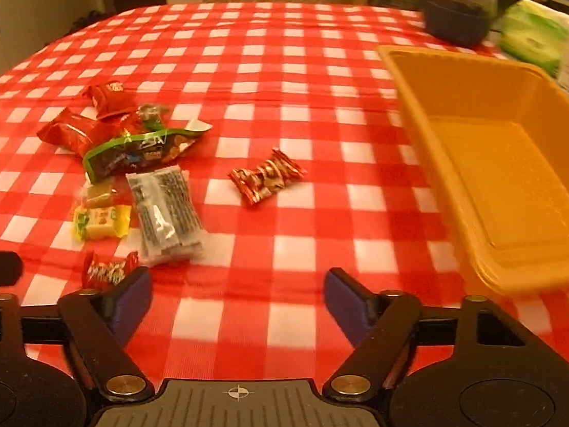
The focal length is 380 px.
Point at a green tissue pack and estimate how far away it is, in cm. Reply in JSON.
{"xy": [538, 33], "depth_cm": 45.0}
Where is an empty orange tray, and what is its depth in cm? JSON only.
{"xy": [510, 166], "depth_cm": 29.8}
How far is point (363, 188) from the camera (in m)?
0.29
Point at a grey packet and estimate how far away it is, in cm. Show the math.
Pixel: (164, 216)
Endpoints: (138, 221), (194, 210)
Apparent size = √((194 − 138)² + (221 − 210)²) = 57 px
Physical size ≈ 3.9 cm
Distance = focal length × physical size / apparent size = 380 × 3.9 / 57 = 26.0 cm
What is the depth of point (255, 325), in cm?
21.1
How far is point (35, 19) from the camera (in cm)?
221.7
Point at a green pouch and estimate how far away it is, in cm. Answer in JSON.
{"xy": [141, 149], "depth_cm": 30.8}
